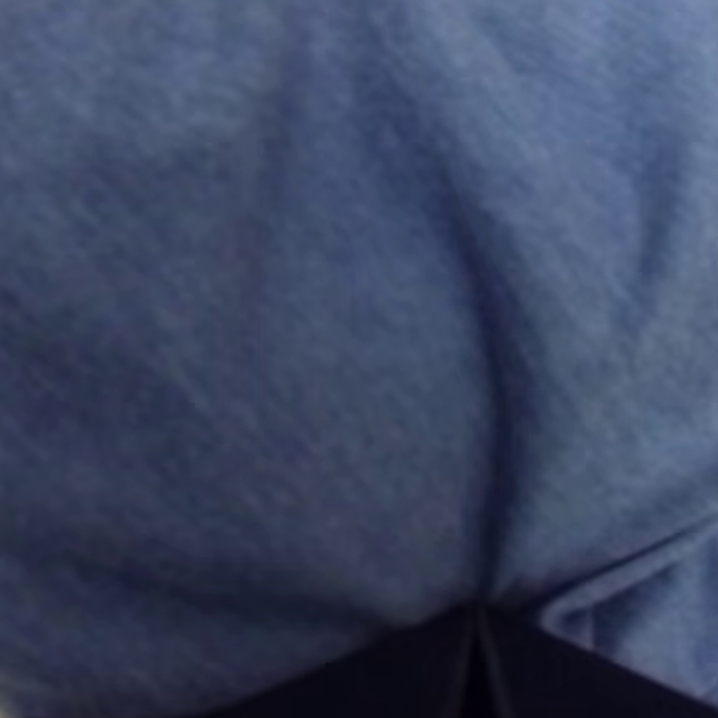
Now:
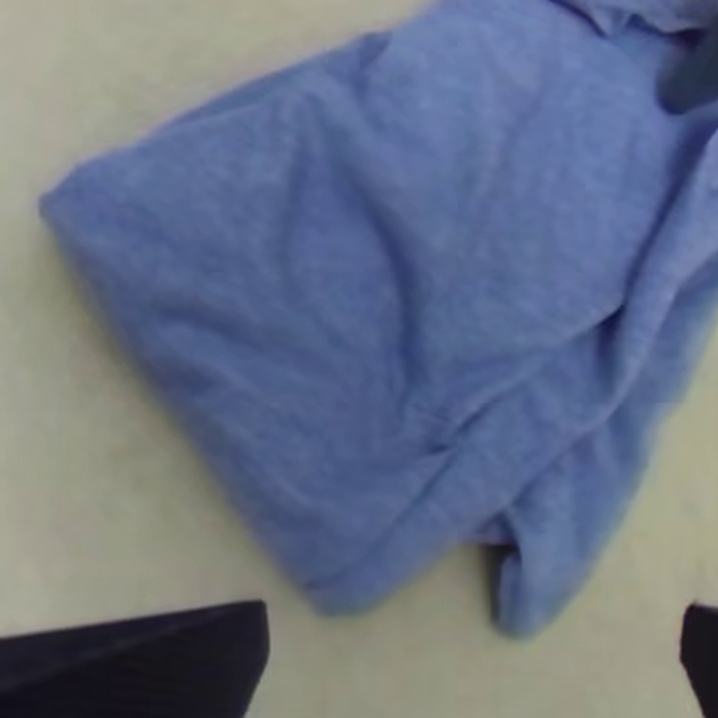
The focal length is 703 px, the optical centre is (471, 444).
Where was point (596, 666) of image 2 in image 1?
out of view
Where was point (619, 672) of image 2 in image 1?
out of view
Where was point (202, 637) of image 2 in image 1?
on the gripper
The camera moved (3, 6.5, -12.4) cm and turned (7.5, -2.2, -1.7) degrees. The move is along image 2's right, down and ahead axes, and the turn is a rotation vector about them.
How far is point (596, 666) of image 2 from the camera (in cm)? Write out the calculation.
In image 1: out of view, so can't triangulate
Depth ≈ 26.8 cm
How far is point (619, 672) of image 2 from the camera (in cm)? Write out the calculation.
In image 1: out of view, so can't triangulate
Depth ≈ 27.3 cm
